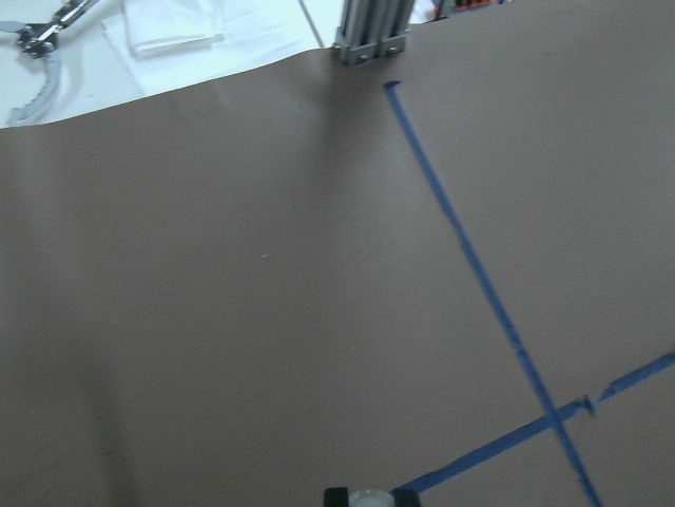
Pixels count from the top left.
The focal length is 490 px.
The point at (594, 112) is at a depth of 506 millimeters.
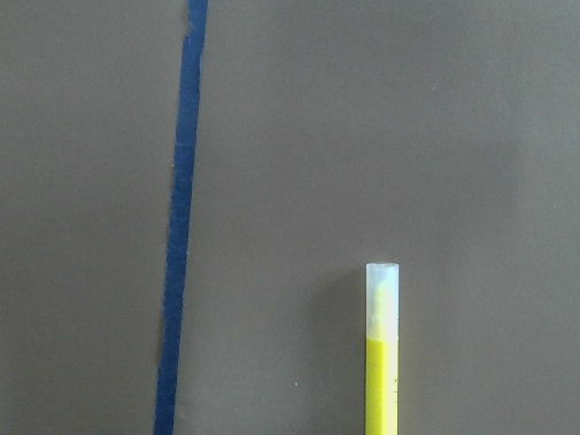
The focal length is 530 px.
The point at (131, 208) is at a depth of 259 millimeters.
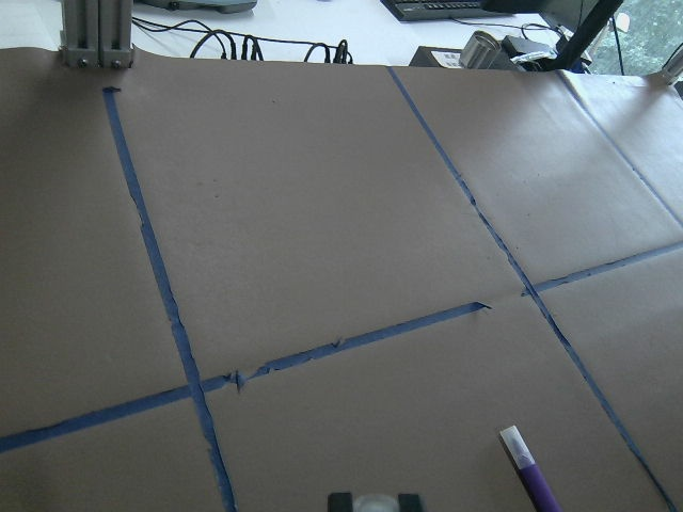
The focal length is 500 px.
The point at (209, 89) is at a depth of 578 millimeters.
